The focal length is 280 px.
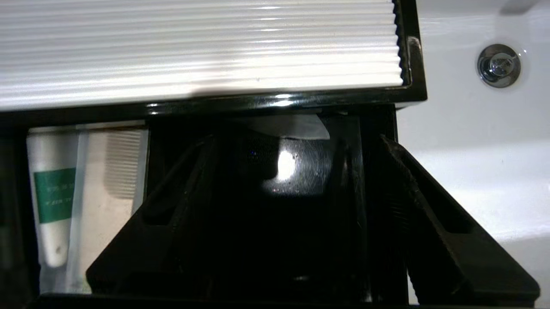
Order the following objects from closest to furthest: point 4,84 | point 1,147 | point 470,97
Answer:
point 4,84 < point 1,147 < point 470,97

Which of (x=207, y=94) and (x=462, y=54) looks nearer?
(x=207, y=94)

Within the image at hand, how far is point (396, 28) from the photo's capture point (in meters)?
0.126

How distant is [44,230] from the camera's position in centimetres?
14.9

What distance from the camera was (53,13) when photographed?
11.6cm

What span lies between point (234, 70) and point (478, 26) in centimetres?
36.8

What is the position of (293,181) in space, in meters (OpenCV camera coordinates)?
(0.008, 0.010, 0.117)

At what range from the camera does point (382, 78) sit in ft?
0.401

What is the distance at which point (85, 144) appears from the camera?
0.512ft

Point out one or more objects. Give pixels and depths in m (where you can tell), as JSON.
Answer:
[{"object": "white packet", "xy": [291, 126]}, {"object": "green-labelled tube", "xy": [51, 201], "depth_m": 0.149}, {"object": "comb", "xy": [122, 163], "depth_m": 0.159}]

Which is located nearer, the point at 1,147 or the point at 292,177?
the point at 292,177

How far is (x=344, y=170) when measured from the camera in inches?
5.28

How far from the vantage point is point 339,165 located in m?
0.134

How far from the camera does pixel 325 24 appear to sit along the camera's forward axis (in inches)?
4.81

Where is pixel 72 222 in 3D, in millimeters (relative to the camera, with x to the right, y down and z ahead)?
(-114, 37, 154)

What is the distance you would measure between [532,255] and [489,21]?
28.3 cm

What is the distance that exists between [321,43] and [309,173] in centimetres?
5.7
